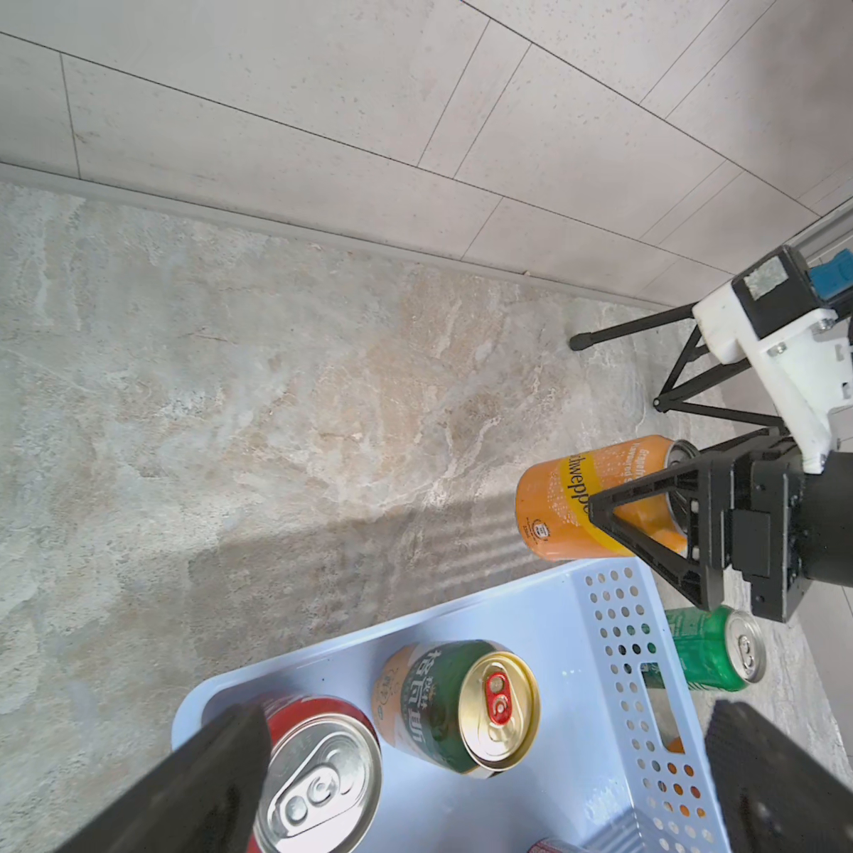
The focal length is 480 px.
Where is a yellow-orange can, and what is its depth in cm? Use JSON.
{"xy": [555, 487], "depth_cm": 29.7}
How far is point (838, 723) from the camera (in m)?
0.658
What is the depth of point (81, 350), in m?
0.293
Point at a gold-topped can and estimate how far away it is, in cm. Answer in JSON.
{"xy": [455, 694], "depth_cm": 24.3}
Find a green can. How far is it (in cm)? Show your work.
Position in the image: (721, 647)
Edge pixels: (678, 654), (763, 642)
Span in the image = sqrt((763 - 678)**2 + (654 - 642)**2) = 86 px
Physical span ~ 7.2 cm
Depth = focal length * physical span / span in the image = 480 * 7.2 / 86 = 40.2 cm
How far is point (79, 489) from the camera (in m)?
0.272
